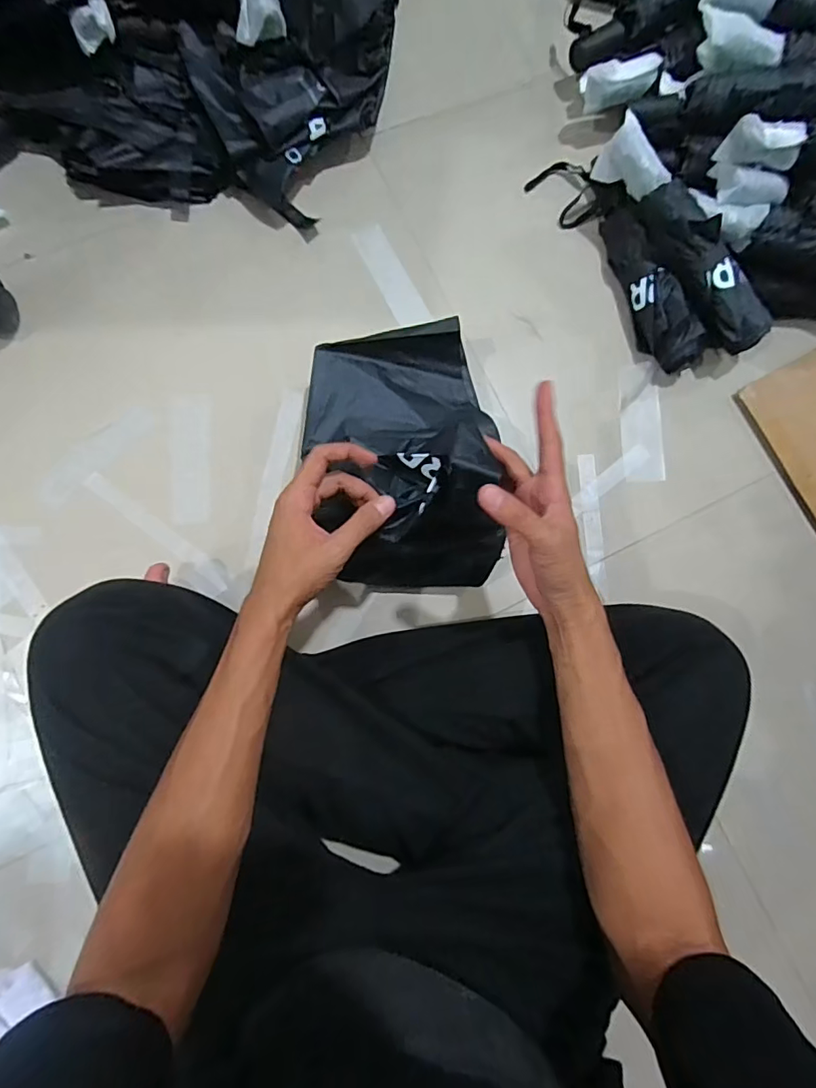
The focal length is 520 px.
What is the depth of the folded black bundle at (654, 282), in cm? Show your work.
Edges: (606, 212), (690, 367)
True size: about 20.9 cm
Apparent size = sqrt((690 - 606)^2 + (367 - 212)^2) = 176 px
Distance = focal length * true size / apparent size = 520 * 20.9 / 176 = 61.8 cm
